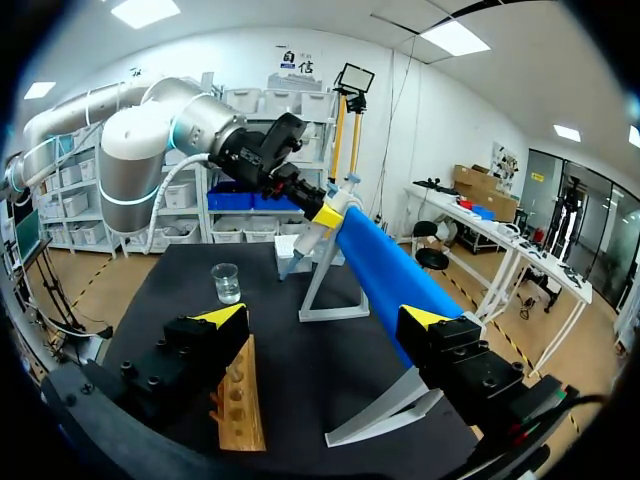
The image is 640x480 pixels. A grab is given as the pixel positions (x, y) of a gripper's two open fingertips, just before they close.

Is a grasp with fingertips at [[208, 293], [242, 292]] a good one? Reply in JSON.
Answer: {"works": false, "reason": "slips"}

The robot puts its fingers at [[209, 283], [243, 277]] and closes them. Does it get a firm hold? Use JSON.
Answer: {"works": true}

